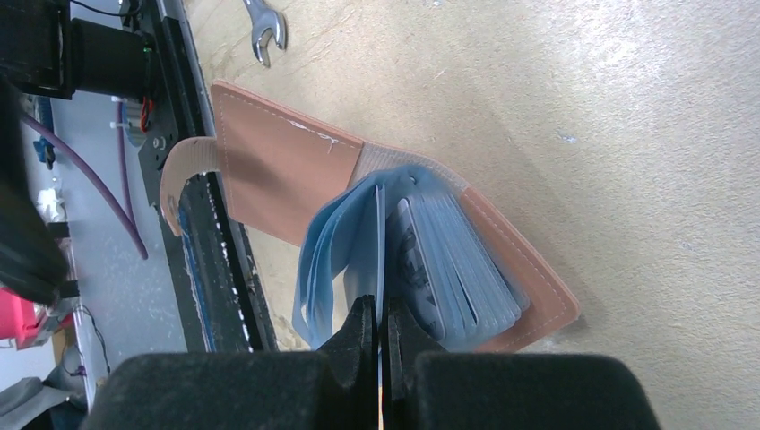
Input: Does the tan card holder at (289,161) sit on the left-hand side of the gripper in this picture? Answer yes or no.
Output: yes
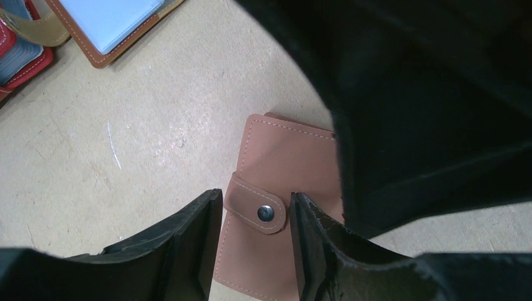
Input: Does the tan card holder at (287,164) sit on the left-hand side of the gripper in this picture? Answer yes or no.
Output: no
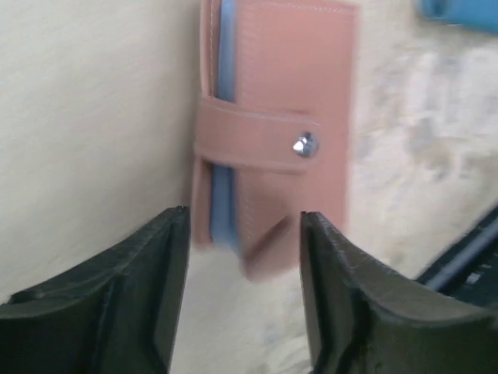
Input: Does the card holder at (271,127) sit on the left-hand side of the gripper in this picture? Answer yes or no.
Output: no
